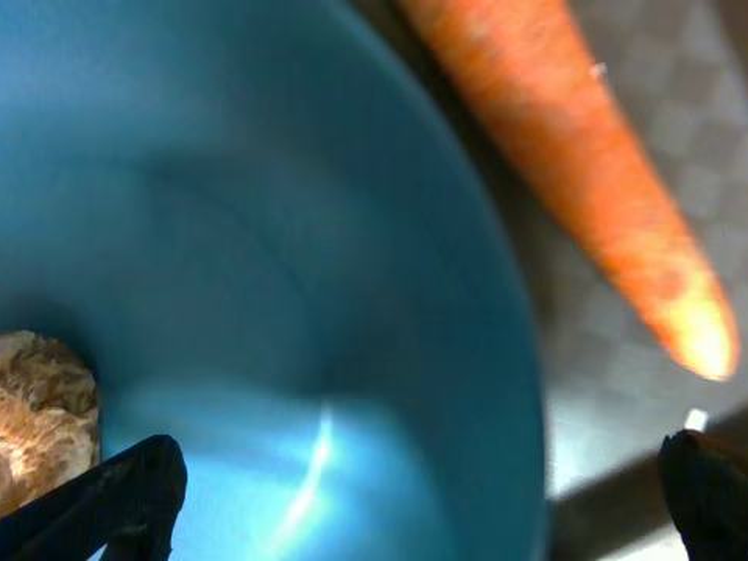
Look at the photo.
> The carrot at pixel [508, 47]: how far in front of the fingers, along the direction the hand points? Answer in a sentence.
The forward offset of the carrot from the gripper's fingertips along the tool axis is 4.2 centimetres.
> Sideways distance, fingertips to the carrot? Answer in a sentence.
To line the gripper up with the carrot, it needs to move 1.8 centimetres to the right.
> Seen from my wrist camera, is the carrot above or below my line, and how far? Answer in a sentence.
To line the gripper up with the carrot in its own frame, it must move 7.0 centimetres up.
